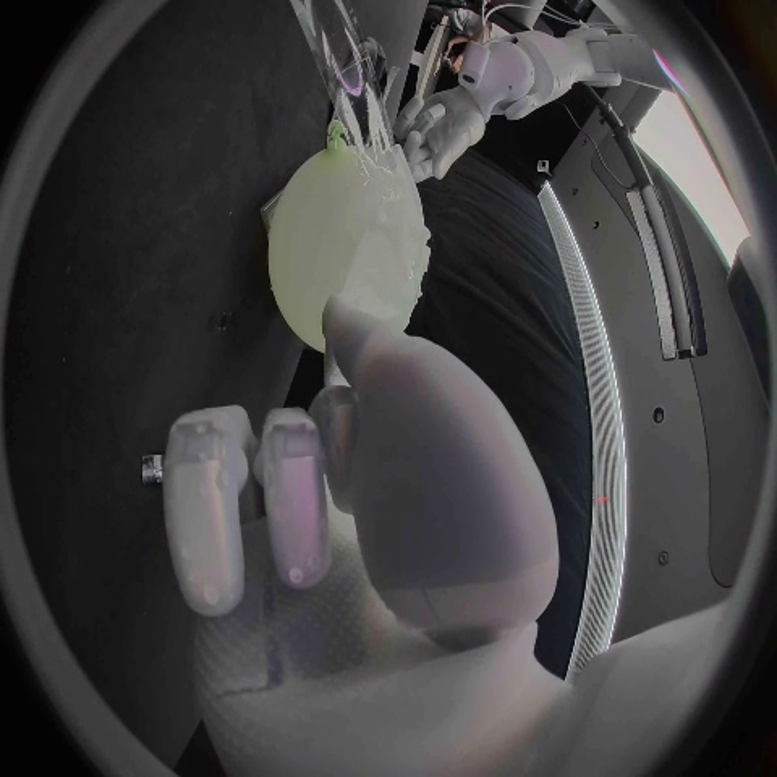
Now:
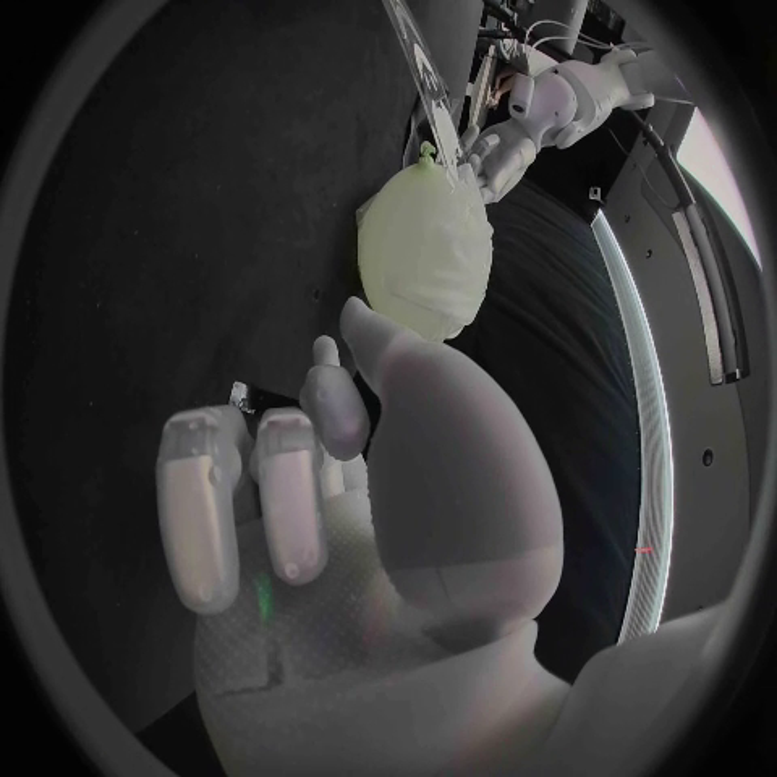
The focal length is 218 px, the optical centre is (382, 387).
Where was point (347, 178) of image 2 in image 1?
[246, 174]
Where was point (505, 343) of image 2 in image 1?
[452, 318]
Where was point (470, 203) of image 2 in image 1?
[398, 187]
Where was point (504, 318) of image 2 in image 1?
[449, 292]
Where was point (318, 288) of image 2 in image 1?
[224, 313]
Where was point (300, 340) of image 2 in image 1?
[212, 377]
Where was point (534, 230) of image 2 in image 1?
[479, 201]
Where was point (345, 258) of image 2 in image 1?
[257, 266]
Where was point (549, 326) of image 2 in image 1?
[496, 296]
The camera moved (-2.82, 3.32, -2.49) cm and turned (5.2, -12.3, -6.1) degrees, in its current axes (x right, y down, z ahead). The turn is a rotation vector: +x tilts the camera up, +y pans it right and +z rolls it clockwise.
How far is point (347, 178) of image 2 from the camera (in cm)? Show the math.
Same point in image 1: (246, 174)
Lens distortion: too large to triangulate
Depth: about 17.3 cm
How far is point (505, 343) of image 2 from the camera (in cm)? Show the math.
Same point in image 1: (452, 318)
Lens distortion: too large to triangulate
Depth: about 85.2 cm
